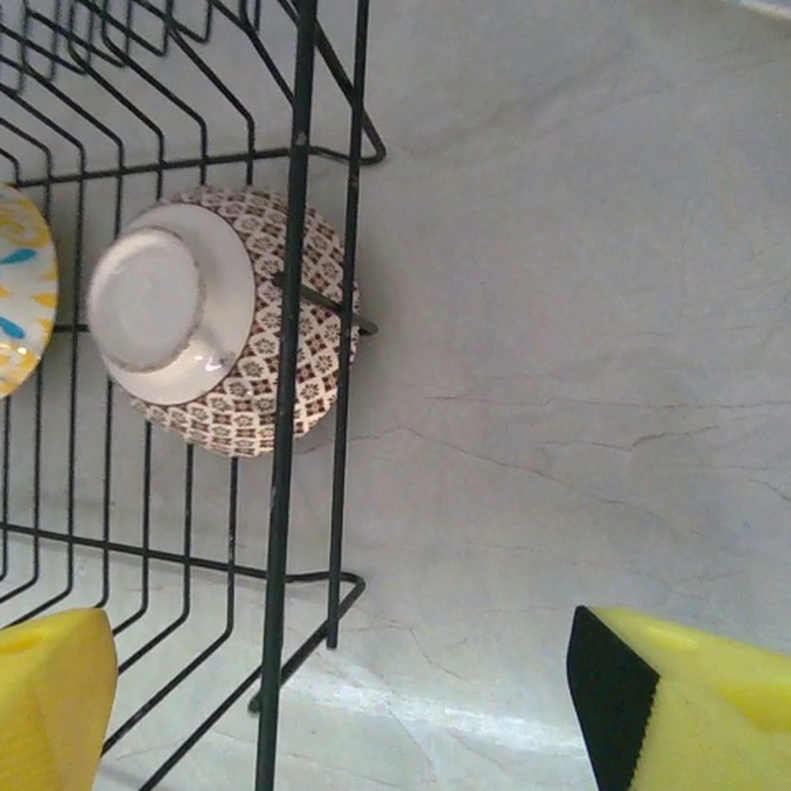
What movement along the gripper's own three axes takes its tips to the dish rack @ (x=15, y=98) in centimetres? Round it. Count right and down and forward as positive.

[-17, -6, 30]

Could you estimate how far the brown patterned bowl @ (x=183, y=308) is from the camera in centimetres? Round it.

22

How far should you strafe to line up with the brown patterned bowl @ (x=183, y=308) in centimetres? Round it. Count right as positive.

-5

